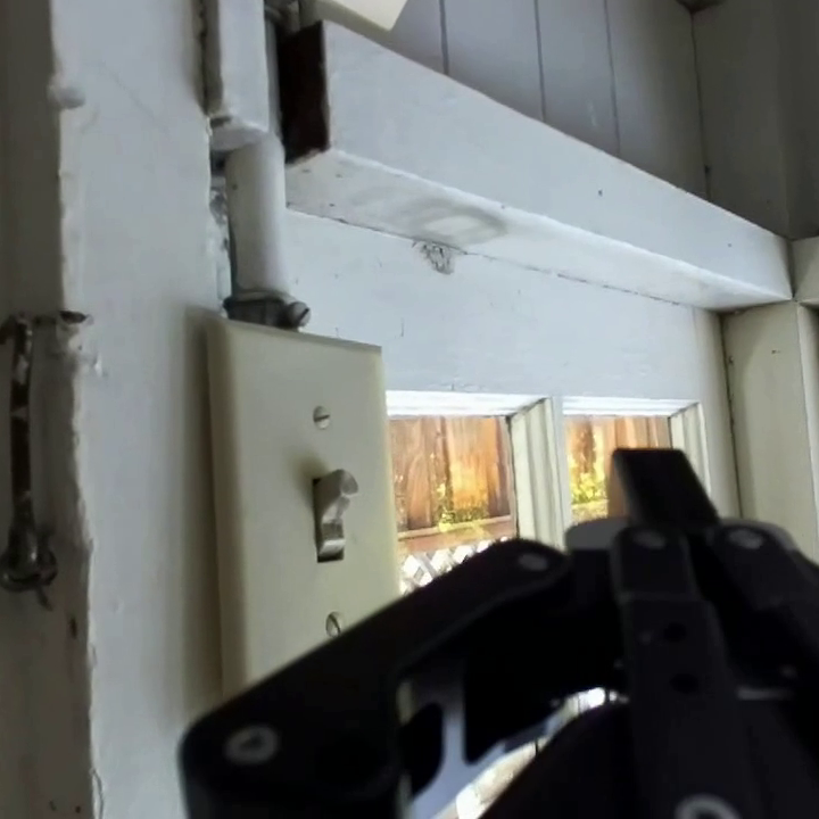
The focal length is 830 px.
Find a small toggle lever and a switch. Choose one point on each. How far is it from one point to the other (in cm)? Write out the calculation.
Small toggle lever: pixel (333, 511), depth ≈ 23.9 cm
Switch: pixel (278, 398), depth ≈ 23.5 cm
Gap in the image plane ≈ 3.6 cm
Depth gap = 23.9 − 23.5 = 0.4 cm
Distance = √(gap in the image plane² + depth gap²) = √(3.6² + 0.4²) = 3.6 cm
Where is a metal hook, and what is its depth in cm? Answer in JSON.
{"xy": [21, 455], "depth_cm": 20.0}
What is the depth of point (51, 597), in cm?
20.1
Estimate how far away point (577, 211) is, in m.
0.377
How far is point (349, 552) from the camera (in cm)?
24.7
